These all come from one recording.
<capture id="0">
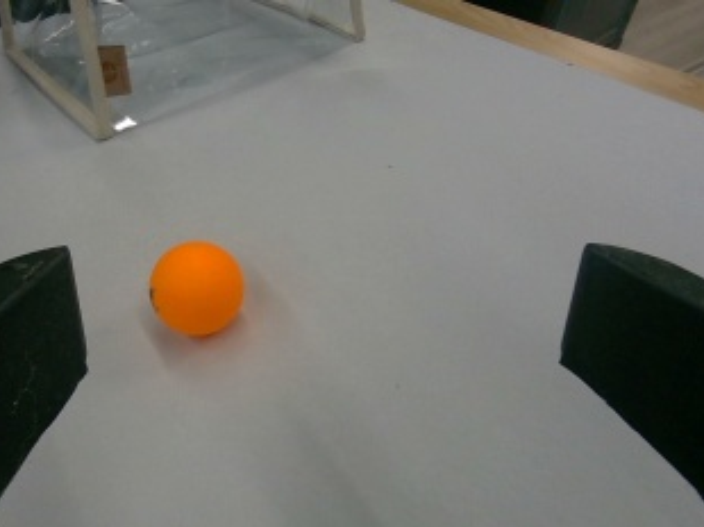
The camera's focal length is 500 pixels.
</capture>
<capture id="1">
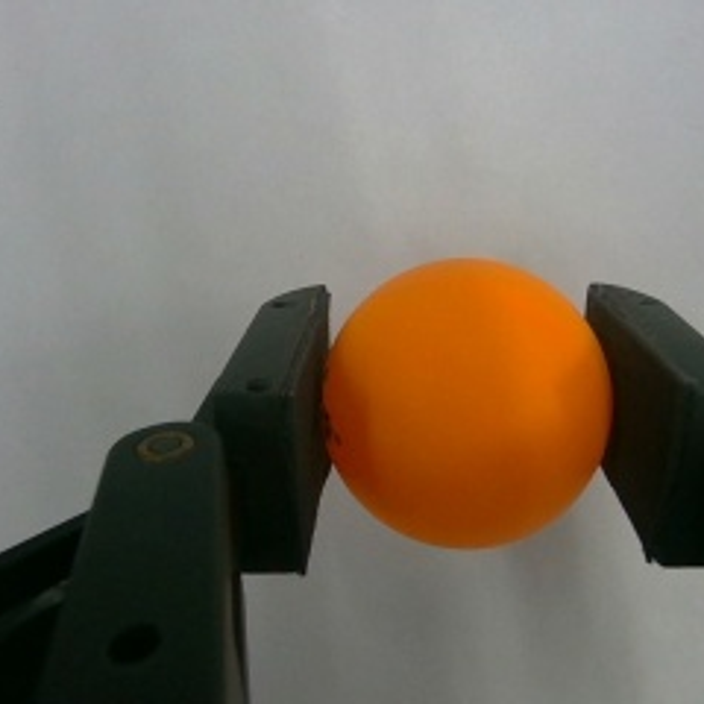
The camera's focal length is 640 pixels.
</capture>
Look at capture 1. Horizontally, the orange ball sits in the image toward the right.
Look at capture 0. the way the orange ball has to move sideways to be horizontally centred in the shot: right.
